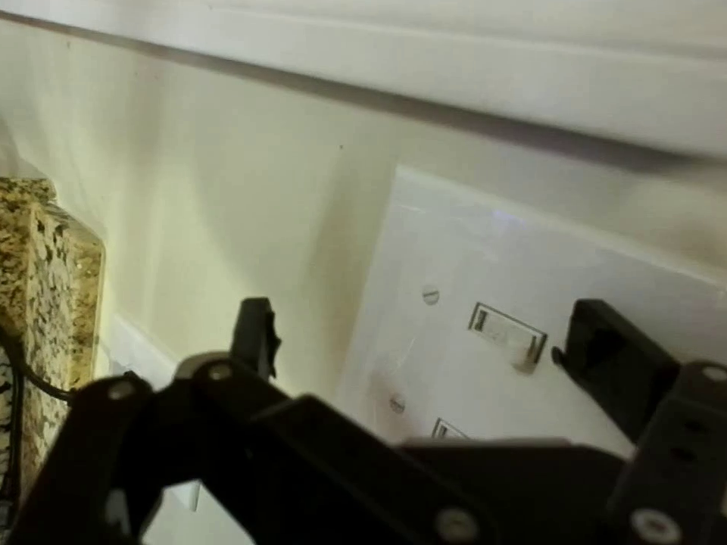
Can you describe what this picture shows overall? A black robotic gripper is held open in front of a pale wall, close to a white plate with switches and screws on it. A speckled stone edge and a dark cable are at the left, and a white ledge or trim runs across the top. The view is tilted, so the wall fittings appear at an angle.
what is distance of the white plate at x=559, y=266 to the camera
Report lengths in mm. 171
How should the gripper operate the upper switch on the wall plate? Close the jaws and push the switch's small lever gently with one fingertip, without pressing hard on the plate.
depth from camera for pixel x=708, y=451
Report lengths in mm. 91
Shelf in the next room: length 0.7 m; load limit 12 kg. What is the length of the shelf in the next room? The shelf in the next room is 0.7 m long.
farther from camera: pixel x=710, y=64 than pixel x=558, y=438? No
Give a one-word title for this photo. Switches
If I'm looking through this camera, how far away is the switch at x=508, y=334, in mm? 183
